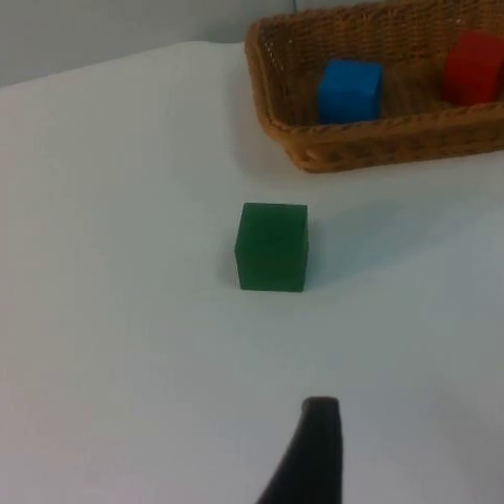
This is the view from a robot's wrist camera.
the green cube width estimate: 2.1 inches
estimated depth of the green cube: 18.4 inches
the basket camera distance: 22.5 inches
